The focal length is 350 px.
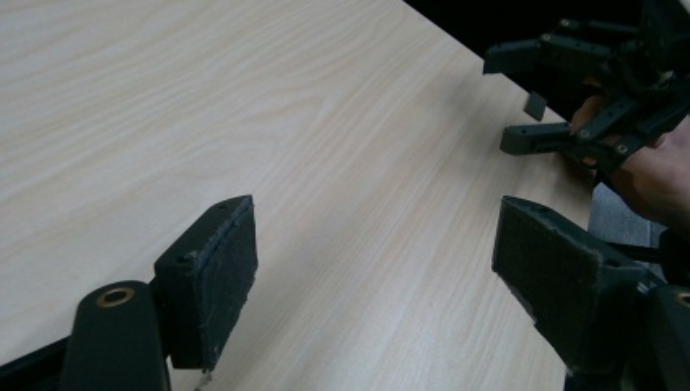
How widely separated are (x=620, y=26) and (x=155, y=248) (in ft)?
1.12

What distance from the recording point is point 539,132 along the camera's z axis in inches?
9.28

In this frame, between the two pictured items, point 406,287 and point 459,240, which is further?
point 459,240

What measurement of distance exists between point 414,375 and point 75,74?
0.850 feet

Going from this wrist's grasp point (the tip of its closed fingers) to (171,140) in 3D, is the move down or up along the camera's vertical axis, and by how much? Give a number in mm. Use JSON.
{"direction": "up", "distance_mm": 40}

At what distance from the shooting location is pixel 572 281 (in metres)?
0.07

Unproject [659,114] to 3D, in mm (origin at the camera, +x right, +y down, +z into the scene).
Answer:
(202, -52, 225)

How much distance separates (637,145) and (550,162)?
0.12 meters

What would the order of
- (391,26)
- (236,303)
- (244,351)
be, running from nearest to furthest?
(236,303) → (244,351) → (391,26)

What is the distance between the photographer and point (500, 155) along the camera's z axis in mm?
318

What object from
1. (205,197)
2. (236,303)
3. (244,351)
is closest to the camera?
(236,303)

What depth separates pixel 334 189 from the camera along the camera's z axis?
231mm

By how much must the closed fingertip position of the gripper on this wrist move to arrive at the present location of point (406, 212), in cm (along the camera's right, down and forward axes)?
(3.2, 0.4, 12.9)

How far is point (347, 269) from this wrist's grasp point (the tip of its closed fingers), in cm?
9.6

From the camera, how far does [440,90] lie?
339mm

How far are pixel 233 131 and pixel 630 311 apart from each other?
21.4cm

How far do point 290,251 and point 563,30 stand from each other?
10.60 inches

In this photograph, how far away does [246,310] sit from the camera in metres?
0.17

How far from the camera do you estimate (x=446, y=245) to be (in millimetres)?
239

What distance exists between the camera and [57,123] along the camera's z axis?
18.9 centimetres

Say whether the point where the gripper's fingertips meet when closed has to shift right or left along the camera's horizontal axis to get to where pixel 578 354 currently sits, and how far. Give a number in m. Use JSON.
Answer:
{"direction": "right", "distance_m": 0.037}

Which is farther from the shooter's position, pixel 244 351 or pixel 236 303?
pixel 244 351

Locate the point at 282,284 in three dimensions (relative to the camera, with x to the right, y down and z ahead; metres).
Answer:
(-0.033, 0.046, 0.185)

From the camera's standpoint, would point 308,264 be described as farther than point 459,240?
No

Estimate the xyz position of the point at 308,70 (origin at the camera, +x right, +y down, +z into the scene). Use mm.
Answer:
(-30, -102, 288)

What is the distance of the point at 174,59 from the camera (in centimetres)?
24.3

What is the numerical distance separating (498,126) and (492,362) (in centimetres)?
22.5
